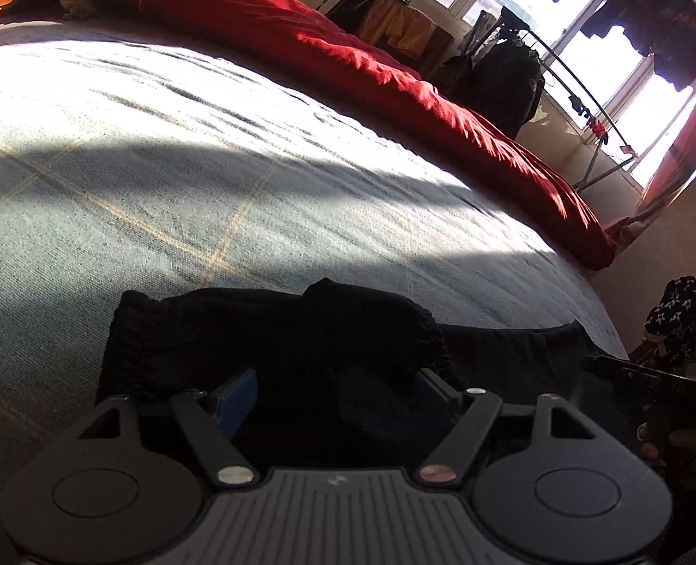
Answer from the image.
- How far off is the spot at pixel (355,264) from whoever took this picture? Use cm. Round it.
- Depth: 29 centimetres.
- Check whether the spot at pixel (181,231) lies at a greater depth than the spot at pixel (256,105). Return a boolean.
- False
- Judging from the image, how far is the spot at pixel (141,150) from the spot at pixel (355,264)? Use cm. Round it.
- approx 21 centimetres
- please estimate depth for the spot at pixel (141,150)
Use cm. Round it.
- The depth is 24 centimetres.
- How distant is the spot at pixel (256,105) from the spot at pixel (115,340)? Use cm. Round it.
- The distance is about 41 centimetres.
